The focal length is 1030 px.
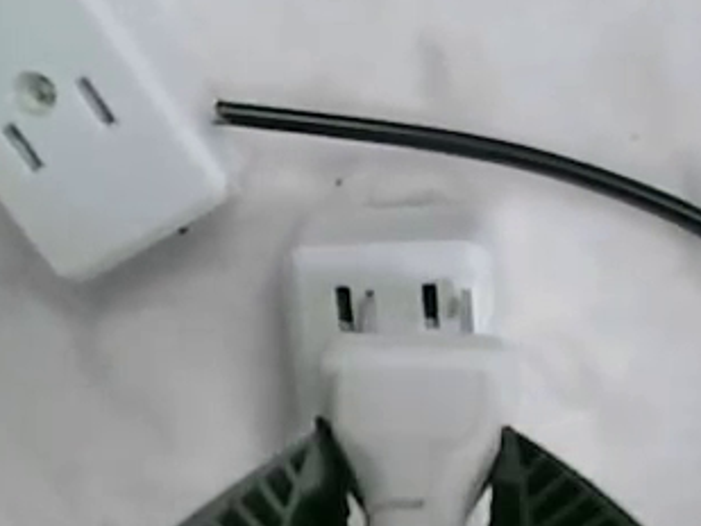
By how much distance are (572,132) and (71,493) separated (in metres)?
0.10

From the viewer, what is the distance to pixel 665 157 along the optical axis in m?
0.15

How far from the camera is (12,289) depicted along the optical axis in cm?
16.2

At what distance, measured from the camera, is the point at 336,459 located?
0.12 metres

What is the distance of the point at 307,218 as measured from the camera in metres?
0.16

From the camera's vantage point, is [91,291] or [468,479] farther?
[91,291]

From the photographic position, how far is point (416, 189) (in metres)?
0.15

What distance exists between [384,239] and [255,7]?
1.47 inches

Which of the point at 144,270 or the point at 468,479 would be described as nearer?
the point at 468,479

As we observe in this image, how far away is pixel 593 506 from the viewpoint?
11.0 cm

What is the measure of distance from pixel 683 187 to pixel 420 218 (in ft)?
0.13

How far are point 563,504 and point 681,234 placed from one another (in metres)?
0.06

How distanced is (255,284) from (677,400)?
0.227ft

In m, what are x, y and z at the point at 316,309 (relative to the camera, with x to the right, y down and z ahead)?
(-0.005, 0.007, 0.149)

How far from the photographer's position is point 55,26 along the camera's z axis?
132 mm

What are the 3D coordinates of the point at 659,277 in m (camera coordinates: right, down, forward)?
(0.047, 0.002, 0.154)

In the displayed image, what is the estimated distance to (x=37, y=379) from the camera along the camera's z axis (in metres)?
0.17

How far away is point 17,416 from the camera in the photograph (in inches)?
6.75

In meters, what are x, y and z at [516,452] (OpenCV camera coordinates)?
(0.020, 0.023, 0.123)

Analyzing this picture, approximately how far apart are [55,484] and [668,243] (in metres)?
0.11

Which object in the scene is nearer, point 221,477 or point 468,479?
point 468,479
